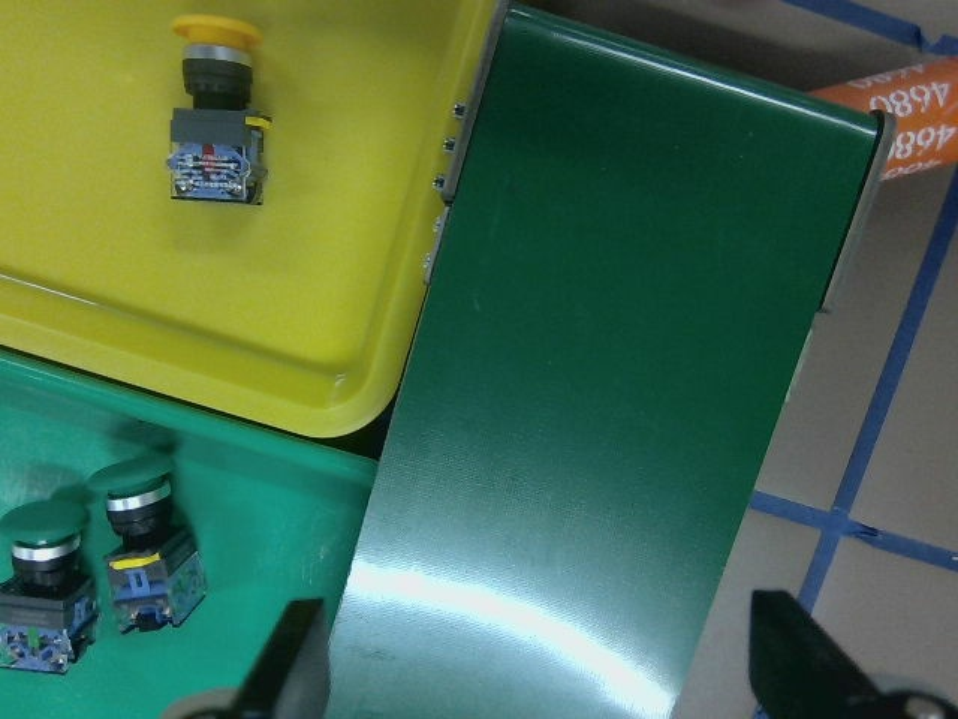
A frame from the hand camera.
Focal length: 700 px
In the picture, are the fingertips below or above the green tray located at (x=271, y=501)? below
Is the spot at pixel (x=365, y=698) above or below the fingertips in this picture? below
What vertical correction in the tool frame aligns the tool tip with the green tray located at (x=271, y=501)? down: 35 millimeters
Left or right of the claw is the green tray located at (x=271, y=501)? left
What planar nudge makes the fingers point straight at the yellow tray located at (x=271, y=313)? left: 116 millimeters; up: 60 millimeters
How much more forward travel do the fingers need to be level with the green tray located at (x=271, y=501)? 190 millimeters
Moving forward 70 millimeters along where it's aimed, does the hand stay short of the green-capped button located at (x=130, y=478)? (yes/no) yes
